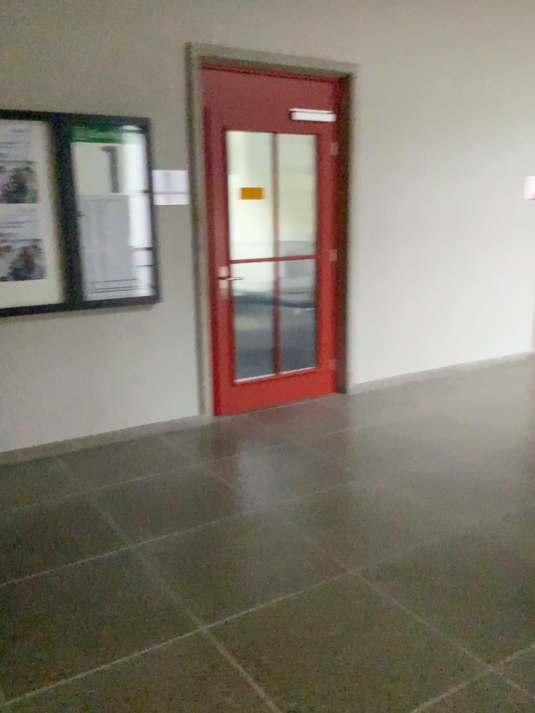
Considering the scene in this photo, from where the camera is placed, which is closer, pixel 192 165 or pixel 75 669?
pixel 75 669

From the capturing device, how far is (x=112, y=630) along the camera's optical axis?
2305 millimetres

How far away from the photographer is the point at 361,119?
484 cm

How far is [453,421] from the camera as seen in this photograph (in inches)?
177

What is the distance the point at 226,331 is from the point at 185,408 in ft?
1.94

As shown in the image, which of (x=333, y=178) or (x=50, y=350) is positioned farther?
(x=333, y=178)

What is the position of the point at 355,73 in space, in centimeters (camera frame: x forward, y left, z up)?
(467, -63, 203)

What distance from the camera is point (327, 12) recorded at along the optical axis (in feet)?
14.7

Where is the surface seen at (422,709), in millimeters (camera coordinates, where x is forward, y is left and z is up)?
(1935, -456, -1037)

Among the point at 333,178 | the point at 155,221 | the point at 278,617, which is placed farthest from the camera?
the point at 333,178

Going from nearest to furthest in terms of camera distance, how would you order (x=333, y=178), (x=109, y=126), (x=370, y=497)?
(x=370, y=497), (x=109, y=126), (x=333, y=178)

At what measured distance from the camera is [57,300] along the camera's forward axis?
3.88 metres

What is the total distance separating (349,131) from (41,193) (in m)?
2.29

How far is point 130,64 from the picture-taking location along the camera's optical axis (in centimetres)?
385

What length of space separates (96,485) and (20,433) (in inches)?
28.5

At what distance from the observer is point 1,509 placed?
3.24 metres

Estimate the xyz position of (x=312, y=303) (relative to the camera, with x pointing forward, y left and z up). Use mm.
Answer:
(4916, -336, 395)

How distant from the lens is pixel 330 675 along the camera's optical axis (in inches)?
81.7

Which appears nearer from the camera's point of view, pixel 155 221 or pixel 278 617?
pixel 278 617

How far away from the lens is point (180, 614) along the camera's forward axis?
2393mm

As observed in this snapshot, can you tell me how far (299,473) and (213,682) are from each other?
1.69 metres

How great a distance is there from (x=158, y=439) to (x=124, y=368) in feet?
1.65

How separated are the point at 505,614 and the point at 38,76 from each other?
3.50 meters
